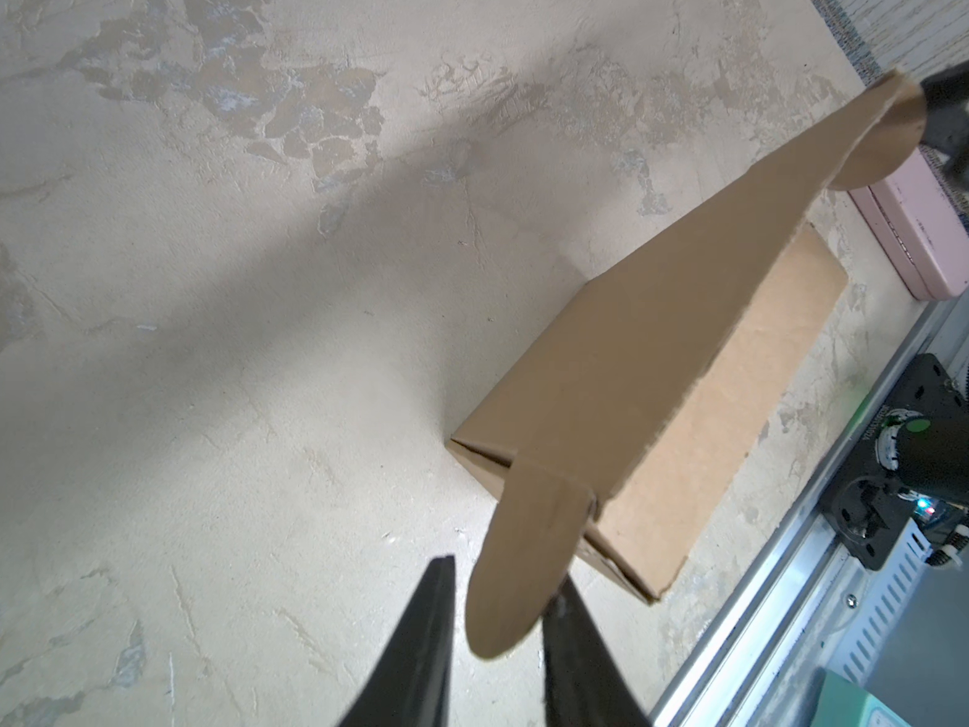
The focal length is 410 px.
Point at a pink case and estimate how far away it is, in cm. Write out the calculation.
Position in the image: (904, 205)
Edge pixels: (887, 253), (954, 211)
Apparent size = √((954 − 887)² + (253 − 211)²) = 79 px
Real size ≈ 7.1 cm
Depth = focal length × real size / apparent size = 410 × 7.1 / 79 = 36.8 cm
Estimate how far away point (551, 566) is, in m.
0.082
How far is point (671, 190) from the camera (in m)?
0.344
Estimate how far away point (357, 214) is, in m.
0.269
